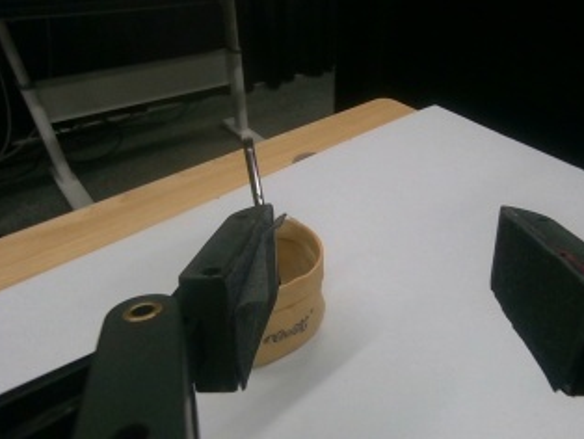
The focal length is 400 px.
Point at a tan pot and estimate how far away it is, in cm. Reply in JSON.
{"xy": [298, 313], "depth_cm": 26.8}
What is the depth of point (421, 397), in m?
0.278
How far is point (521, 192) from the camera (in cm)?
48.1
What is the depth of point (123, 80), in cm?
147.5
